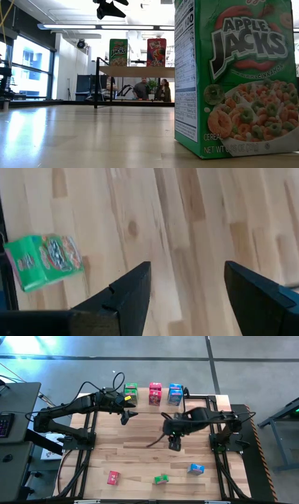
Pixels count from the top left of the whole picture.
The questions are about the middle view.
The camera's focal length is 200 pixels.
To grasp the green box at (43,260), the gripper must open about 7.6cm.
